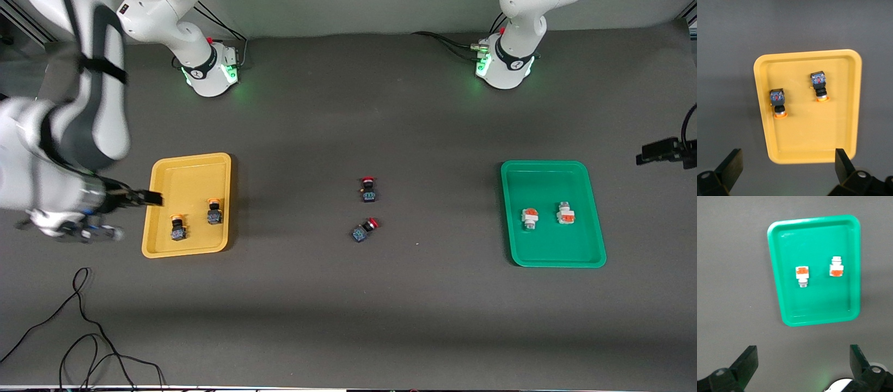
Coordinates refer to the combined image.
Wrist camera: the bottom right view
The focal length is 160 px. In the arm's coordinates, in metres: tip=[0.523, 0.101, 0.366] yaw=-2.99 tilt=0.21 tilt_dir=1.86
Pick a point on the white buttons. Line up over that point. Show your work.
White buttons: pixel (801, 276)
Going straight down, the gripper lands at: (807, 282)
Offset right in the image: about -0.018 m
Offset up in the image: about 0.022 m
Image right, in the arm's axes = (cos(yaw), sin(yaw)) = (cos(-2.99), sin(-2.99)) = (-0.989, -0.151)
Image up, in the arm's axes = (-sin(yaw), cos(yaw)) = (0.151, -0.989)
Move = offset right * image right + offset up * image up = -0.018 * (-0.989, -0.151) + 0.022 * (0.151, -0.989) = (0.021, -0.019) m
Goal = tip + move = (0.523, 0.101) + (0.021, -0.019) = (0.544, 0.082) m
Length of the move = sqrt(0.021^2 + (-0.019)^2) = 0.028 m
Lined up before the move (within 0.02 m)? 0.028 >= 0.02, so no
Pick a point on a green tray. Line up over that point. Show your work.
Green tray: pixel (817, 306)
Going straight down, the gripper lands at: (807, 282)
Offset right in the image: about 0.031 m
Offset up in the image: about -0.090 m
Image right, in the arm's axes = (cos(yaw), sin(yaw)) = (cos(-2.99), sin(-2.99)) = (-0.989, -0.151)
Image up, in the arm's axes = (-sin(yaw), cos(yaw)) = (0.151, -0.989)
Move = offset right * image right + offset up * image up = 0.031 * (-0.989, -0.151) + (-0.090) * (0.151, -0.989) = (-0.044, 0.084) m
Goal = tip + move = (0.523, 0.101) + (-0.044, 0.084) = (0.479, 0.185) m
Length of the move = sqrt((-0.044)^2 + 0.084^2) = 0.095 m
Lined up before the move (within 0.02 m)? 0.095 >= 0.02, so no
